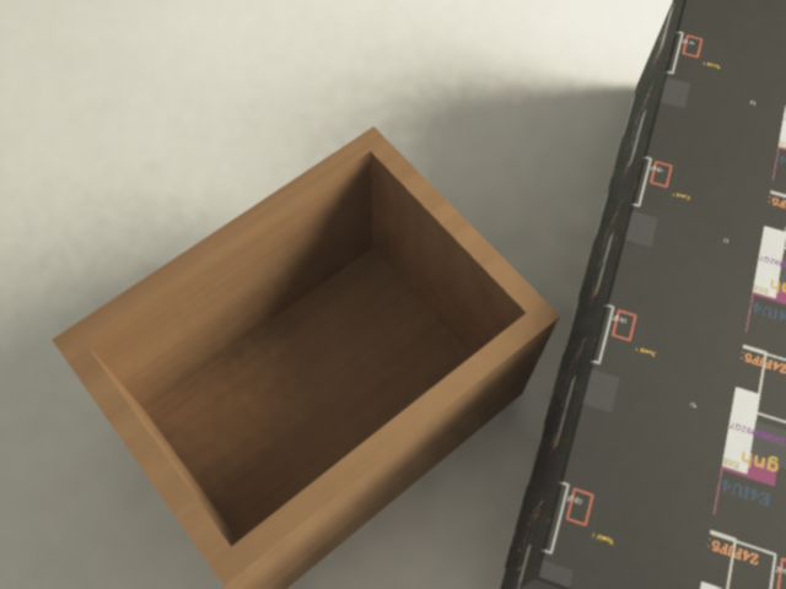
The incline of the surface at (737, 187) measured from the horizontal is 0 deg.
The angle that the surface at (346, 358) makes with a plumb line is 90 deg.
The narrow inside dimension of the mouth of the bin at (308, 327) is 8 centimeters.
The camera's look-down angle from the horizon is 65 deg.
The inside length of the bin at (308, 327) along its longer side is 11 centimeters.
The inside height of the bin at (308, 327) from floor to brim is 7 centimeters.
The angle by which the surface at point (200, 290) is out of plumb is 0 deg.
